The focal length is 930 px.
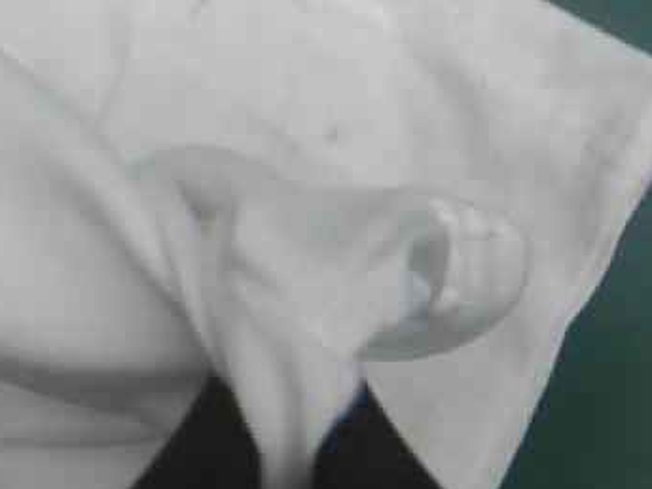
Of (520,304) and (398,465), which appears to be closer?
(398,465)

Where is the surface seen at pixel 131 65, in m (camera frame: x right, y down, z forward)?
(-0.050, -0.046, 0.234)

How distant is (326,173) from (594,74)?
0.066 m

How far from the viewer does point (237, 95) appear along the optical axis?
23.0cm

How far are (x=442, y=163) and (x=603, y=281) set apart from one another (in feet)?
0.150

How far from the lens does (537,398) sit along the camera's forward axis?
224mm

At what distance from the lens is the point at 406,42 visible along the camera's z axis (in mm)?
224

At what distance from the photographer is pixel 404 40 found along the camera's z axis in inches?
8.82

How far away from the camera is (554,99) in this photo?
0.717ft

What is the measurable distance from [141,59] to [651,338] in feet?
0.457

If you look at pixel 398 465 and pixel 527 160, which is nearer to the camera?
pixel 398 465

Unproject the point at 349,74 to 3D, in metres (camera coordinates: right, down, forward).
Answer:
(0.006, -0.041, 0.226)

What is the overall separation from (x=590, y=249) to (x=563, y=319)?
0.017 meters

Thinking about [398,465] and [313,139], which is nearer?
[398,465]

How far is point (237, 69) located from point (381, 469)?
0.156 m

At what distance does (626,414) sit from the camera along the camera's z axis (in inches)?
8.76

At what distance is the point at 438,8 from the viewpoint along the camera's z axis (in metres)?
0.224

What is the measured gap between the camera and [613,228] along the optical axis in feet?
0.718

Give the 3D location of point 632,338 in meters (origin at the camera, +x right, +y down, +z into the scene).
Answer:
(0.070, 0.021, 0.222)

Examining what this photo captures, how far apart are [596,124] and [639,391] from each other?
0.062 meters

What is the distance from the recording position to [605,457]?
0.734ft
